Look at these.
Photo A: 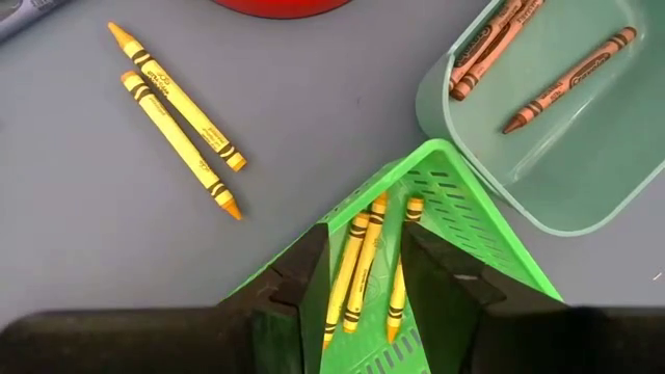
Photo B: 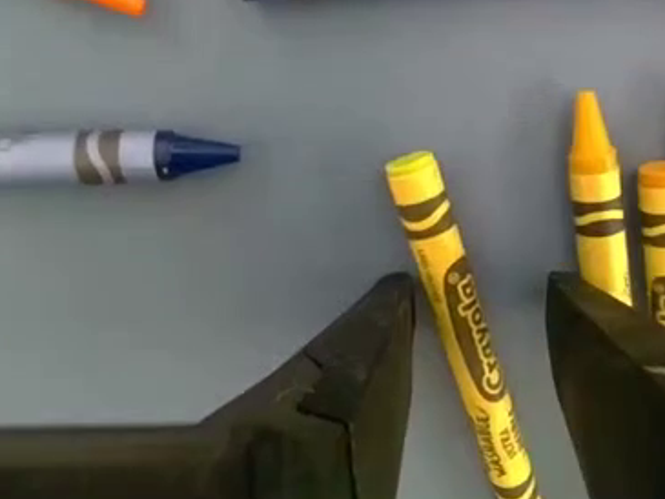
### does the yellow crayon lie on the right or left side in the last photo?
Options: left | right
right

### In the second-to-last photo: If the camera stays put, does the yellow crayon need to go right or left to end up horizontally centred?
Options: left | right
right

